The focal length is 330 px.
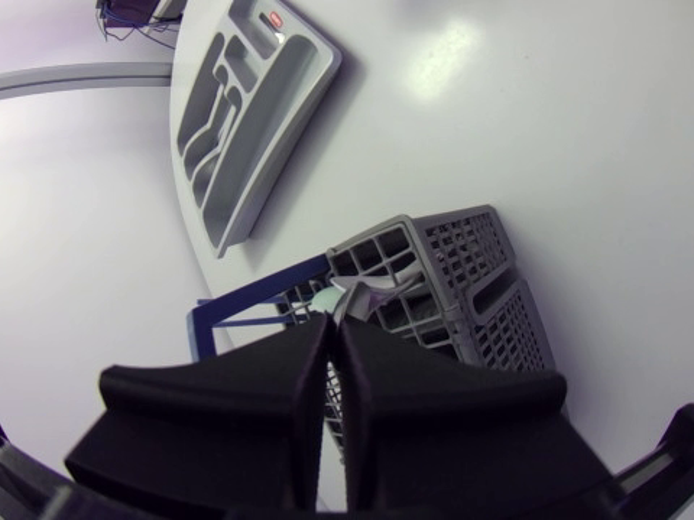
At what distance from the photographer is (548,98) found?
0.179 metres

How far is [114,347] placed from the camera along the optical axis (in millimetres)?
539

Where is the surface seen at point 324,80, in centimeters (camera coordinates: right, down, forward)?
(-2.1, -17.5, 28.4)

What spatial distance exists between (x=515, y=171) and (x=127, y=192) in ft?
2.940

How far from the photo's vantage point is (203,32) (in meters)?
0.531

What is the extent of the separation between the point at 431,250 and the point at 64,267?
785 millimetres

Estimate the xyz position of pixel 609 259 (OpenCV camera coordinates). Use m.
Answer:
(0.182, 0.004, 0.174)

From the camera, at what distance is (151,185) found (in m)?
0.789

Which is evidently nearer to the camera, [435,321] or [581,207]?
[435,321]

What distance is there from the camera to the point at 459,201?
252 millimetres

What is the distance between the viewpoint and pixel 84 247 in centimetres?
59.5

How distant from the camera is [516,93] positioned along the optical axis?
19.4 centimetres

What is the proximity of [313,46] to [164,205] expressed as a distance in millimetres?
663

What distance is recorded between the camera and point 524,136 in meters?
0.200

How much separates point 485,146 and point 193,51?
0.697 m

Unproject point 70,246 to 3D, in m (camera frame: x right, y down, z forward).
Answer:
(-0.652, -0.018, 0.570)

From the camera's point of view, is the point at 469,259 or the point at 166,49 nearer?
the point at 469,259

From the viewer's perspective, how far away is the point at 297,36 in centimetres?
29.8

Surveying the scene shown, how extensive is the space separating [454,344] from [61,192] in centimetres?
95.0

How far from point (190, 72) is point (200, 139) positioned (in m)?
0.253

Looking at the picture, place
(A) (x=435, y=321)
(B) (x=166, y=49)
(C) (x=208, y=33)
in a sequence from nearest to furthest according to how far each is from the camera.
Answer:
1. (A) (x=435, y=321)
2. (C) (x=208, y=33)
3. (B) (x=166, y=49)

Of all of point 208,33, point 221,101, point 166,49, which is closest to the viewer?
point 221,101

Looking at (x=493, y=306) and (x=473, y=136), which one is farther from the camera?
(x=473, y=136)
